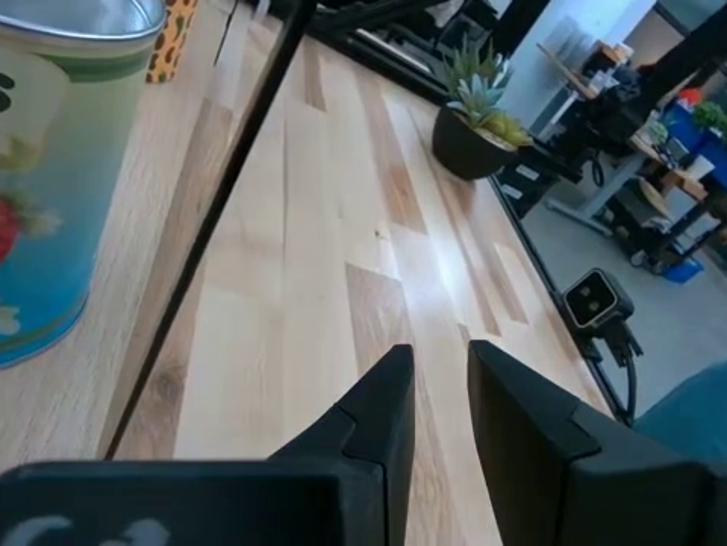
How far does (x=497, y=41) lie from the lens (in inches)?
27.68

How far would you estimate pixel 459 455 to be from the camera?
264mm

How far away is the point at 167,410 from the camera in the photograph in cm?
20.1

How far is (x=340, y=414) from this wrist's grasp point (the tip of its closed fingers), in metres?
0.04

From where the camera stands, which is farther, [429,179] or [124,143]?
[429,179]

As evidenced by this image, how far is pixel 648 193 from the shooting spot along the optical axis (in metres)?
3.41

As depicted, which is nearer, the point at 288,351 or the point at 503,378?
the point at 503,378

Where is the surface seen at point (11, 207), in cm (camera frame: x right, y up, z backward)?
(-7.3, 1.4, -10.6)

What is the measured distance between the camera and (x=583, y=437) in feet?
0.20

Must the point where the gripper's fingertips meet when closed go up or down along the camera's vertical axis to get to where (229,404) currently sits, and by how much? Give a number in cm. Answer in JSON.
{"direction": "down", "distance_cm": 3.7}

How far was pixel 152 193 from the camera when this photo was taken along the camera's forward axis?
0.22 meters

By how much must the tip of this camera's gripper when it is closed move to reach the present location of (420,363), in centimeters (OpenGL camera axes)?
(1.8, -3.5, -19.3)

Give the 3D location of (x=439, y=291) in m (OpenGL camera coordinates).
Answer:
(0.059, -0.014, -0.372)

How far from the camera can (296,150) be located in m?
0.41

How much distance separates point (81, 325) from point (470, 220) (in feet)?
1.30

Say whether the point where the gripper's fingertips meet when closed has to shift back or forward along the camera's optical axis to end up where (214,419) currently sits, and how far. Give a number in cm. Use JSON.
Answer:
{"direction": "forward", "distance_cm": 10.0}

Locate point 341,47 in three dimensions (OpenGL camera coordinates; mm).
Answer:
(-29, 309, -678)

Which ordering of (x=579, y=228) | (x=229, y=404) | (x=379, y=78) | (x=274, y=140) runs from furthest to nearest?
(x=579, y=228) → (x=379, y=78) → (x=274, y=140) → (x=229, y=404)

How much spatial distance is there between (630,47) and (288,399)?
13.674ft

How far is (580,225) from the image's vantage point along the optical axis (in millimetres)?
3397

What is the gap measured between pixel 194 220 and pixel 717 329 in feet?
12.97

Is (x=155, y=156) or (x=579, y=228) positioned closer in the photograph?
(x=155, y=156)

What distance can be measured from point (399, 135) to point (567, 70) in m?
3.42

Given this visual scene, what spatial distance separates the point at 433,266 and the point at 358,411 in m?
0.33

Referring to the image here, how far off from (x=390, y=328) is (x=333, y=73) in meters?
0.40

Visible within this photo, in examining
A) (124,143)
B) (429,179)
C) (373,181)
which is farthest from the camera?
(429,179)

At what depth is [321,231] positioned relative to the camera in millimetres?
349
